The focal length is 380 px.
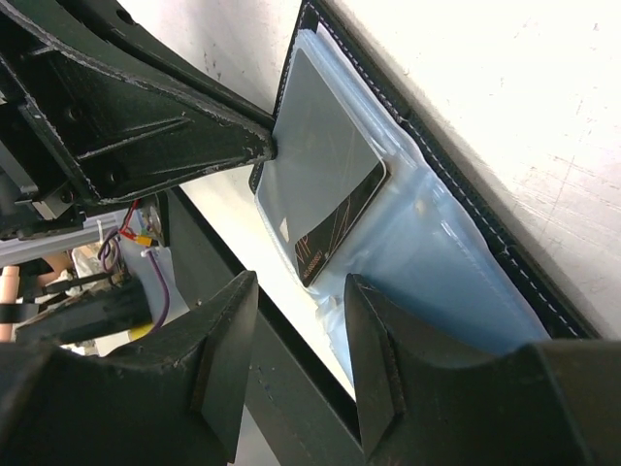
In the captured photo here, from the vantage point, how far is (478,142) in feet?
0.318

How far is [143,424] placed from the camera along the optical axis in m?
0.053

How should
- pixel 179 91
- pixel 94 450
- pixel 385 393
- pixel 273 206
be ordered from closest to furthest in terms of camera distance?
pixel 94 450 < pixel 385 393 < pixel 179 91 < pixel 273 206

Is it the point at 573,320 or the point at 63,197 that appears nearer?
the point at 573,320

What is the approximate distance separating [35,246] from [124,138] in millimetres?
678

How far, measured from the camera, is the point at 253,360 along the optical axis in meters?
0.291

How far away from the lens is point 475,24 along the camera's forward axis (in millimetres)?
89

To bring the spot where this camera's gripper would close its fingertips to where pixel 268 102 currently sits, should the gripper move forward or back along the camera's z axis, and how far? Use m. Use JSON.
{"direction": "forward", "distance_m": 0.025}

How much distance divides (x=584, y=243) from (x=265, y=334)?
20.8 centimetres

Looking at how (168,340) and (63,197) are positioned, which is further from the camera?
(63,197)

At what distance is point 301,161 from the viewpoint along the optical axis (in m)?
0.150

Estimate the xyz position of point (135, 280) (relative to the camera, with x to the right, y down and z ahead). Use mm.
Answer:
(-319, 89, 701)

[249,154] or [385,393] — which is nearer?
[385,393]

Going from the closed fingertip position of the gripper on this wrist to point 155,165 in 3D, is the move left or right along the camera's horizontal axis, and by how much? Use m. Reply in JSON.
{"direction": "left", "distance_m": 0.065}

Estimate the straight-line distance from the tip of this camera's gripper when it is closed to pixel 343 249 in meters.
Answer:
0.021

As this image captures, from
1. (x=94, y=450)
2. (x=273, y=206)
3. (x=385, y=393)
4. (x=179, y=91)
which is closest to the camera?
(x=94, y=450)

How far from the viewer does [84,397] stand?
39 millimetres

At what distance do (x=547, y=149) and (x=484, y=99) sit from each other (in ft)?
0.063

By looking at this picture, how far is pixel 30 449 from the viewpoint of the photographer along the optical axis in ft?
0.105

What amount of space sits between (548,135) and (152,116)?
13.8cm

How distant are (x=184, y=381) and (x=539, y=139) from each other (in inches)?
3.45

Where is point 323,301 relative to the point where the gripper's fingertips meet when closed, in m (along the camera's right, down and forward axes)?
(0.009, 0.011, 0.016)

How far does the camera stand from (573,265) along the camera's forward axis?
0.282 ft

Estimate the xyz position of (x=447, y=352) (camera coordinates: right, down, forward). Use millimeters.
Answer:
(27, 23, 72)

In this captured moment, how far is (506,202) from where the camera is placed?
0.095m

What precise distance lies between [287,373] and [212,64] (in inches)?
7.49

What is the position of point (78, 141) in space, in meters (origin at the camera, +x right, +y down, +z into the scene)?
(-0.094, -0.037, 0.155)
